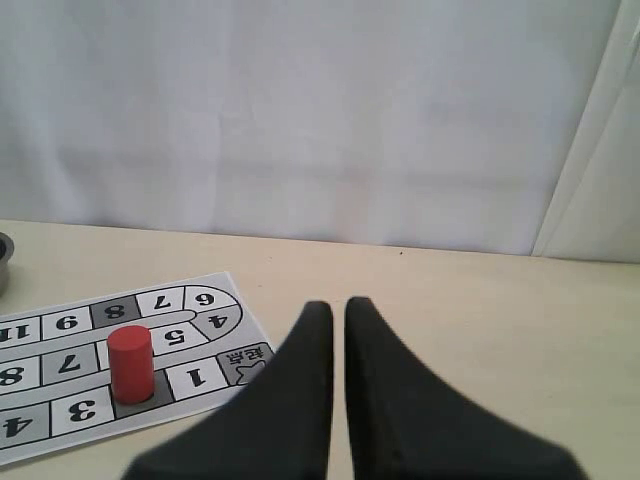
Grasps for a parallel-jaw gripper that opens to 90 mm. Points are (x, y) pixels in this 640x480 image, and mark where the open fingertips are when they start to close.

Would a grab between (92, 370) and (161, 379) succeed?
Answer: Yes

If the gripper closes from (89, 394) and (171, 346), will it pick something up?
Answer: Yes

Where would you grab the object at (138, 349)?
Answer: [[95, 375], [167, 361]]

